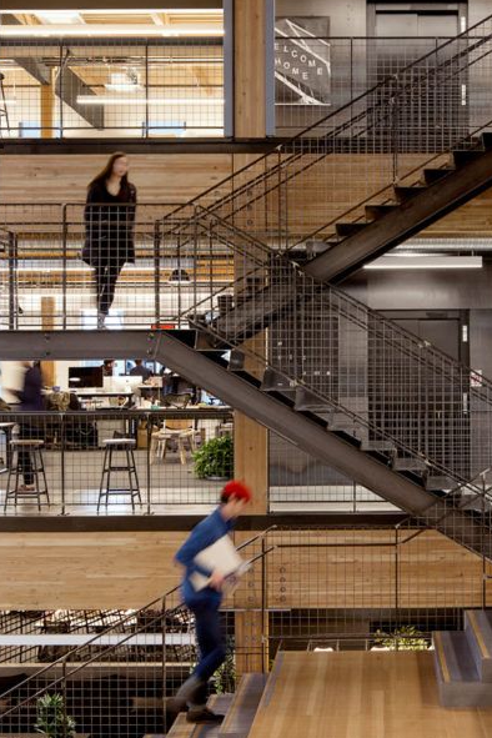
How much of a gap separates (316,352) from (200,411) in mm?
1405

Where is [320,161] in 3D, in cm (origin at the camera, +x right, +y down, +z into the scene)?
(81, -227, 1133)

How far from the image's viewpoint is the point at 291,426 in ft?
30.9

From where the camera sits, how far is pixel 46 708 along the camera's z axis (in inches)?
443

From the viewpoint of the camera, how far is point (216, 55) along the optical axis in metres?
14.4

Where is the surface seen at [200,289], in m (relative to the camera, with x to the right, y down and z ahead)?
(-0.54, -0.95, 12.41)

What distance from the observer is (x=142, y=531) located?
11438mm

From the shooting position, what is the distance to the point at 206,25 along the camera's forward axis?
57.9 feet

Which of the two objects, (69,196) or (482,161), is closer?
(482,161)

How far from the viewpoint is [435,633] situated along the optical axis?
9191 mm

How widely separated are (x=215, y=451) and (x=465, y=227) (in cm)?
389

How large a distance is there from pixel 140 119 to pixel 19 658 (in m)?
8.45

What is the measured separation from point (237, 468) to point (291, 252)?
2.65 metres

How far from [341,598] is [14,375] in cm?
960

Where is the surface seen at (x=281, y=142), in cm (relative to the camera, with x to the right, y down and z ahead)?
(40, -252, 1152)

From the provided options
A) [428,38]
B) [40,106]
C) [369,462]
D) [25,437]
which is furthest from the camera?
[40,106]

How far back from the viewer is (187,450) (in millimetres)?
15379

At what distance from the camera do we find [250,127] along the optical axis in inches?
459

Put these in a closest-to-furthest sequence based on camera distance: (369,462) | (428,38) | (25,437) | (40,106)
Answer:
(369,462)
(428,38)
(25,437)
(40,106)

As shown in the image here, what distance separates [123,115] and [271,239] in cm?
667

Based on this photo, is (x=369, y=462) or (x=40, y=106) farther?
(x=40, y=106)

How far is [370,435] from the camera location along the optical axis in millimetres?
10550
